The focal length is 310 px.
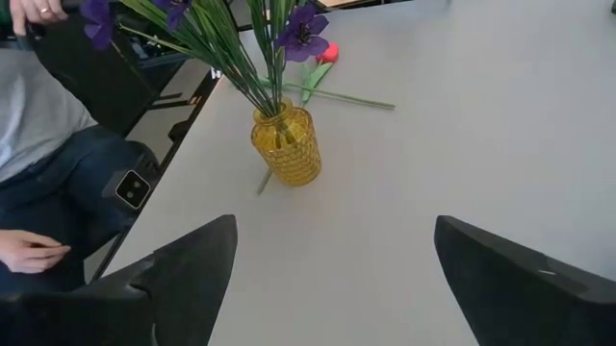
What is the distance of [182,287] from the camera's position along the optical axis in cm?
6.9

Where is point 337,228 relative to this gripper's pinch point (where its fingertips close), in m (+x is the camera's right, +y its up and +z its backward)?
(0.019, -0.039, -0.225)

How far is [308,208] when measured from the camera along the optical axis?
363 millimetres

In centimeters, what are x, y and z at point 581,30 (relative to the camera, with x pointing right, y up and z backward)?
(37.6, 20.0, -42.5)

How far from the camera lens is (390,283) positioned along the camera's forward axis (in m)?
0.281

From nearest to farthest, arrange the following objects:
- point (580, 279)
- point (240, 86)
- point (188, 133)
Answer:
point (580, 279)
point (240, 86)
point (188, 133)

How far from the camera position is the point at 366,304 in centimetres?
27.5

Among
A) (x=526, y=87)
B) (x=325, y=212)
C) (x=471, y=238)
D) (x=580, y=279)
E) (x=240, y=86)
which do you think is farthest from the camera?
(x=526, y=87)

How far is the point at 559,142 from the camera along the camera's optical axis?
326mm

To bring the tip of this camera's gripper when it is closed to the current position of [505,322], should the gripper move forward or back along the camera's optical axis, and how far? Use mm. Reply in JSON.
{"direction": "back", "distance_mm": 35}

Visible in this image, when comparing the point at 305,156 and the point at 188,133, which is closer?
the point at 305,156

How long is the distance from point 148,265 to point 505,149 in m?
0.372

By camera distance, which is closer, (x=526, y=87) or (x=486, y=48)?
(x=526, y=87)

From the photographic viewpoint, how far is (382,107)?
1.431 ft

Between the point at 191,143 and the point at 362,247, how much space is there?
0.344m

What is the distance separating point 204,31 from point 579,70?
1.446 ft

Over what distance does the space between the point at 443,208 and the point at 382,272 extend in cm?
9.3

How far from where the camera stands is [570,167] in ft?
1.001

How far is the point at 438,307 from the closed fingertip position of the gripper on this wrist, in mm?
200

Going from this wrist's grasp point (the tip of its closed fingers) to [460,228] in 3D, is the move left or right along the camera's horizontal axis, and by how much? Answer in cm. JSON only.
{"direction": "right", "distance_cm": 3.5}

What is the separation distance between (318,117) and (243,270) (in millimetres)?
242

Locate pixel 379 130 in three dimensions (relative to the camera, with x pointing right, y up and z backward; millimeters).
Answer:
(93, 59, -410)

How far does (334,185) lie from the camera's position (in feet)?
1.228

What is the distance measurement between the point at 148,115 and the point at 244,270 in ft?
8.104

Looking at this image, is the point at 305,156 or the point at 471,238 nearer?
the point at 471,238

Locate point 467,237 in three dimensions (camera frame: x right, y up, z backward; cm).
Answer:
(4.5, -1.8, -8.8)

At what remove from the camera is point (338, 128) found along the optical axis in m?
0.435
